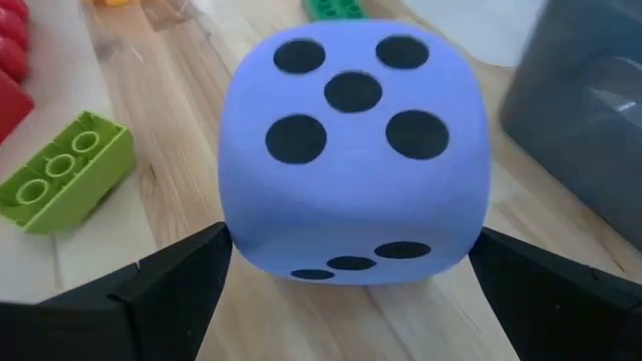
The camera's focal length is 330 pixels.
distance from camera to the lime brick seen at [60, 175]? Round it.
Answer: About 0.15 m
Estimate the real-world distance between point [613, 79] and the lime brick seen at [60, 175]. Round it.
Answer: About 0.24 m
I'd like to know which is nearer the camera: point [27, 272] or point [415, 64].
Answer: Point [415, 64]
Estimate depth: point [332, 334]. Round it.
Answer: About 0.14 m
Compute the depth of point [403, 179] in camera coordinates. Round it.
Answer: About 0.08 m
